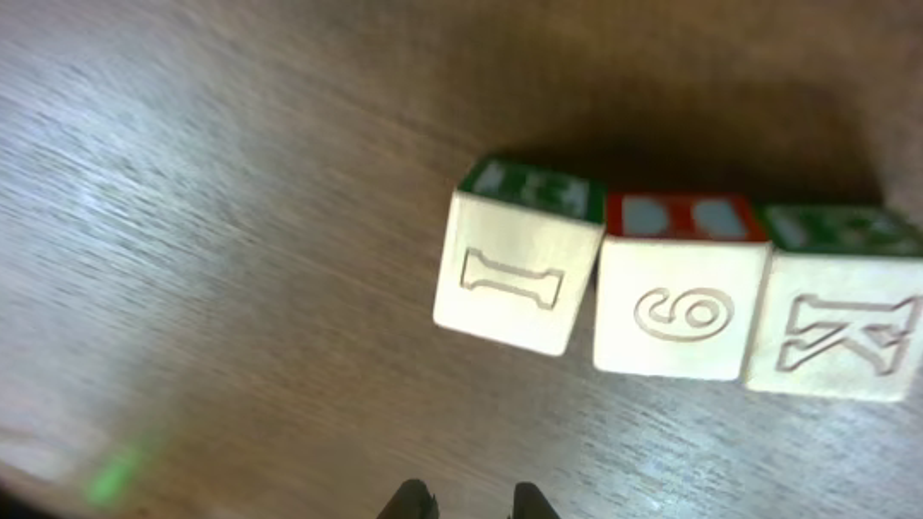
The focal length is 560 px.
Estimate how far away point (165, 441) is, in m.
0.214
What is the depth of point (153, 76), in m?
0.141
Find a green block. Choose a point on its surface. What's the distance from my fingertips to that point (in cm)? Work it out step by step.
Where the fingertips would meet: pixel (464, 510), depth ≈ 9.5 cm
Green block: pixel (541, 189), depth ≈ 11.8 cm
Ahead = object depth - fingertip depth = 11.8 - 9.5 = 2.3 cm
Right of the fingertips ≈ 1.6 cm
Down from the fingertips ≈ -6.0 cm
Distance = √(ahead² + right² + down²) = √(2.3² + 1.6² + (-6.0)²) = 6.6 cm
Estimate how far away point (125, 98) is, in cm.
14.6
